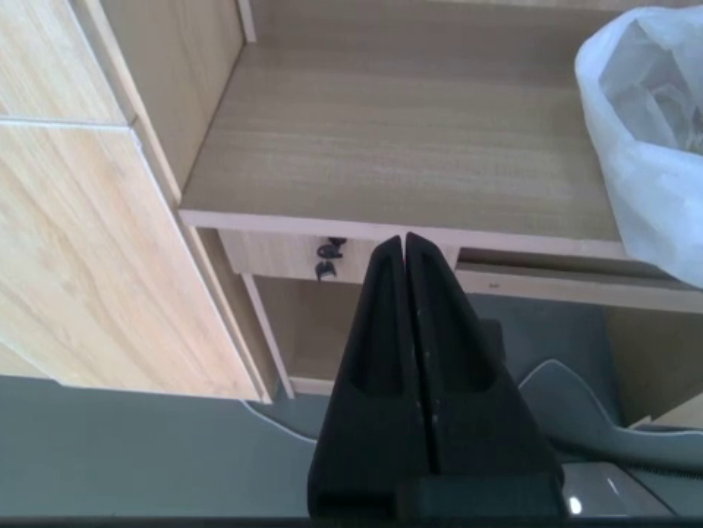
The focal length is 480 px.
Looking through the camera, the point at (324, 41) is about 0.713 metres away.
The straight-line distance between the bag @ (678, 191) and the point at (599, 121) is 0.117 metres.
The bag @ (678, 191) is at a depth of 0.442 metres.
